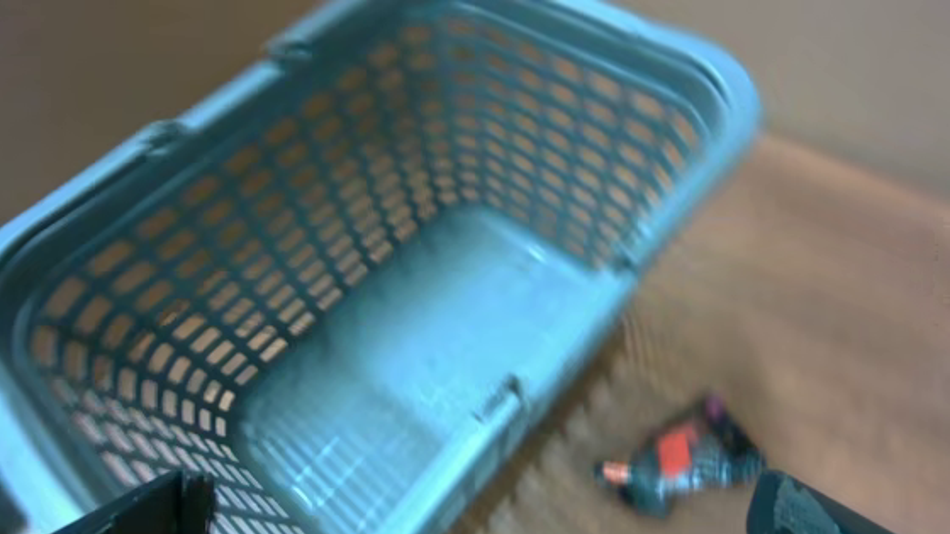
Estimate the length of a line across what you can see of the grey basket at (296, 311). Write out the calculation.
Physical size ≈ 44.0 cm
Opposite edges: (32, 520), (712, 46)
Size in the image = sqrt((712 - 32)^2 + (520 - 46)^2) = 829 px
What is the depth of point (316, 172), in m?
0.46
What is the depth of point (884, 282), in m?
0.56
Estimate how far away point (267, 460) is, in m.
0.50
